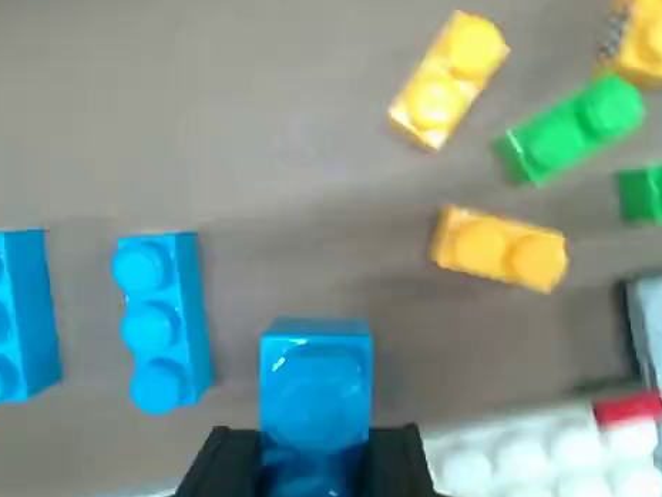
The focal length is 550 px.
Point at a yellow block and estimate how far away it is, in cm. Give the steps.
Position in the image: (467, 51)
Edge pixels: (409, 133), (489, 22)
Size in the image = √((489 - 409)² + (133 - 22)²) = 137 px
Real size ≈ 6.3 cm
Depth = focal length · real size / size in the image = 550 · 6.3 / 137 = 25.3 cm
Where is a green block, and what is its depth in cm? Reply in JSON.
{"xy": [543, 147], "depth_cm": 26.6}
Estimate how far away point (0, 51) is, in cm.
31.5
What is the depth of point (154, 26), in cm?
31.2
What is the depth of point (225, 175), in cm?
32.3
